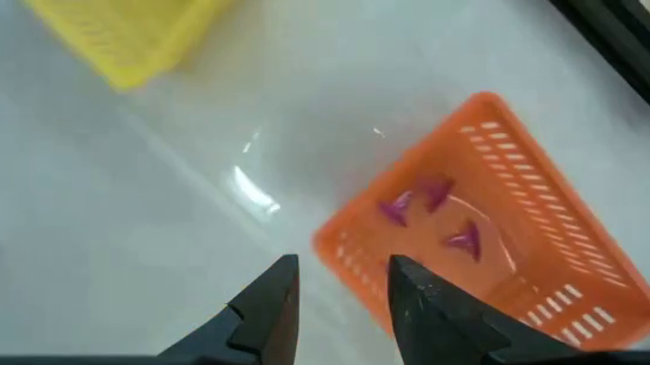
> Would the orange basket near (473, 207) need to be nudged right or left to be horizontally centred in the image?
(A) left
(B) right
(A) left
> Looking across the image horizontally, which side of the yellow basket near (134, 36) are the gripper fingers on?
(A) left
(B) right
(B) right
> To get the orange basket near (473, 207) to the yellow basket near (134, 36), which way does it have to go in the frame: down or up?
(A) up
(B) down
(A) up
